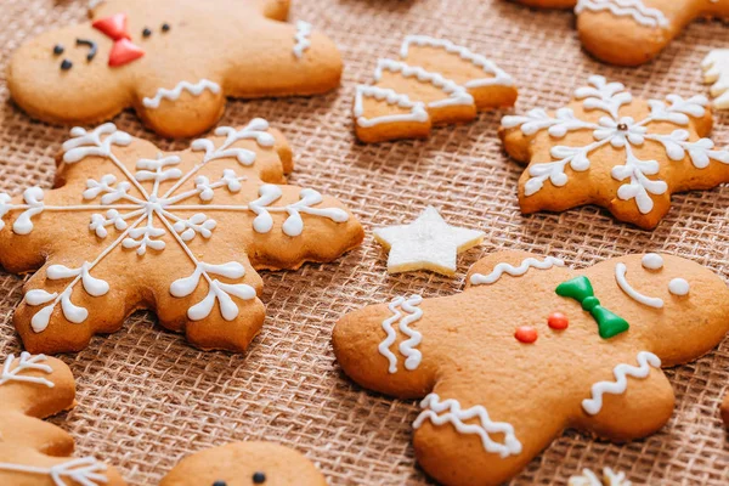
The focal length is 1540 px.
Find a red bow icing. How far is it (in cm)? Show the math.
Position in the image: (119, 39)
Opposite edges: (107, 17), (129, 62)
Size in the image = √((129 - 107)² + (62 - 17)²) = 50 px
Real size ≈ 1.4 cm
Depth = focal length · real size / size in the image = 1540 · 1.4 / 50 = 43.1 cm
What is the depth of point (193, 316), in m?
0.378
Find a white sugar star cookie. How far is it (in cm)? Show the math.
Position in the image: (427, 244)
Opposite edges: (383, 246), (482, 239)
Size in the image = √((482 - 383)² + (246 - 239)²) = 99 px
Real size ≈ 2.6 cm
Depth = focal length · real size / size in the image = 1540 · 2.6 / 99 = 40.4 cm
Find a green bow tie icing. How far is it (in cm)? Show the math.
Position in the image: (593, 306)
Opposite edges: (568, 281), (623, 332)
Size in the image = √((623 - 568)² + (332 - 281)²) = 75 px
Real size ≈ 1.8 cm
Depth = focal length · real size / size in the image = 1540 · 1.8 / 75 = 37.0 cm
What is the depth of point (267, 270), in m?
0.399
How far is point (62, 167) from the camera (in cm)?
41.5
